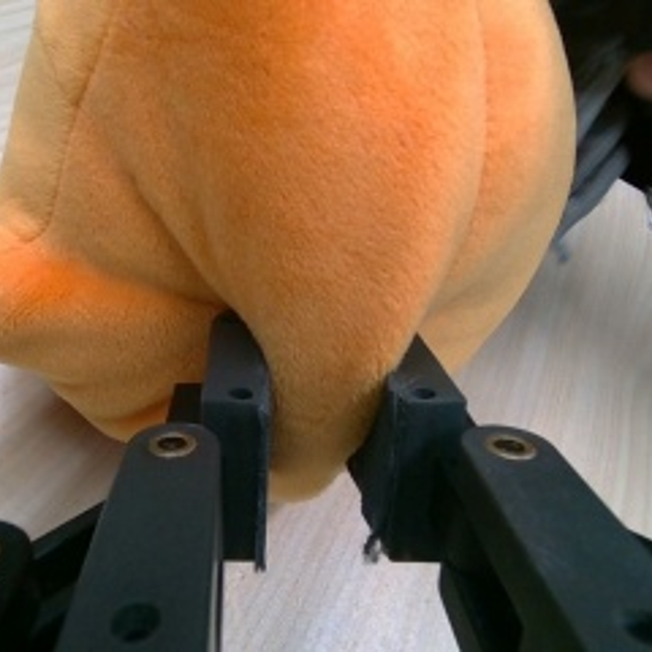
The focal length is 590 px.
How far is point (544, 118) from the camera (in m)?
0.088
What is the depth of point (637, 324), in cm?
25.3
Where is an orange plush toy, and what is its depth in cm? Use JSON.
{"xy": [289, 161], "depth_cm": 7.5}
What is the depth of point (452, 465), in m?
0.074
